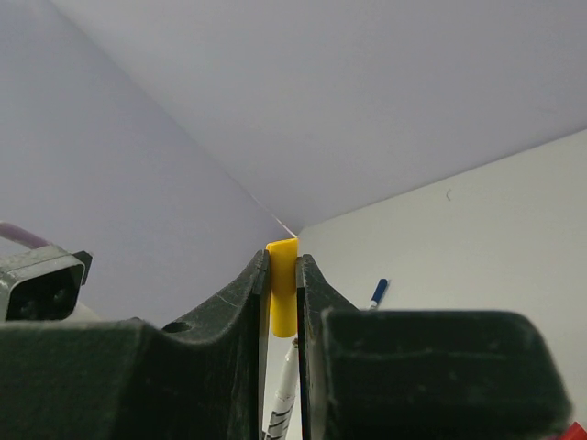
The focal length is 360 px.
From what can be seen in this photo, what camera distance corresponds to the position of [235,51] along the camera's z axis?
69.6 centimetres

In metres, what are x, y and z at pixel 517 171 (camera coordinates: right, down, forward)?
(0.322, -0.068, 0.531)

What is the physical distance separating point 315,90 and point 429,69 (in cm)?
21.2

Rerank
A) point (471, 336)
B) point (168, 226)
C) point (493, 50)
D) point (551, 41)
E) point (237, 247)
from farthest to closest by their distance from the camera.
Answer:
point (237, 247), point (168, 226), point (493, 50), point (551, 41), point (471, 336)

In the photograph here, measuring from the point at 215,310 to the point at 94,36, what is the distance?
101.5cm

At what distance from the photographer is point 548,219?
424 mm

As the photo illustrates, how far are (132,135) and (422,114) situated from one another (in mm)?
669

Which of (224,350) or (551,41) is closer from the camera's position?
(224,350)

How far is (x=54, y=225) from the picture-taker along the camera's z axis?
0.735m

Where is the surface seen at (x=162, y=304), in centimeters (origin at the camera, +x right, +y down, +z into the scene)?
(-31.5, 20.0, 82.2)

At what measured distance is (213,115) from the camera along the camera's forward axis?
0.864m

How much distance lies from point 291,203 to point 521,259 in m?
0.629

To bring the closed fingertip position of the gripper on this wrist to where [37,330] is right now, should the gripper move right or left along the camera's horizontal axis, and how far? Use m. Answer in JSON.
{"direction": "left", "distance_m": 0.022}

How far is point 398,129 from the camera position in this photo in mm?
646

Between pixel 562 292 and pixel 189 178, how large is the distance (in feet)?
2.675

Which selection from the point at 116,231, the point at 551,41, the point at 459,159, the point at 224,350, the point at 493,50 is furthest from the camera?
the point at 116,231

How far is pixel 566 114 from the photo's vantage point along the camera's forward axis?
498mm

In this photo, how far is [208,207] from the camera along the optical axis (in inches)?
37.09

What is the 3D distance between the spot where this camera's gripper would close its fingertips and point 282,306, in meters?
0.021

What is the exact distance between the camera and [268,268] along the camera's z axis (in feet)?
0.431

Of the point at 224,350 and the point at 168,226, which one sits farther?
the point at 168,226

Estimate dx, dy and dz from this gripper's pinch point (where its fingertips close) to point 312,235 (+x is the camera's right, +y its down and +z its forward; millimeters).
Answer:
(34, 29, 788)

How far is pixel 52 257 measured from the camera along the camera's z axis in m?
0.203

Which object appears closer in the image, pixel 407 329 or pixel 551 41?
pixel 407 329

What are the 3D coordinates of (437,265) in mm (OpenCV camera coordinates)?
(192, 67, 504)

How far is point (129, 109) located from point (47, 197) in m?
0.285

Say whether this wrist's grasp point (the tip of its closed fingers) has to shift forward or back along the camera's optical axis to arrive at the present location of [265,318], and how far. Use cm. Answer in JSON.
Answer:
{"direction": "back", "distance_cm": 3.1}
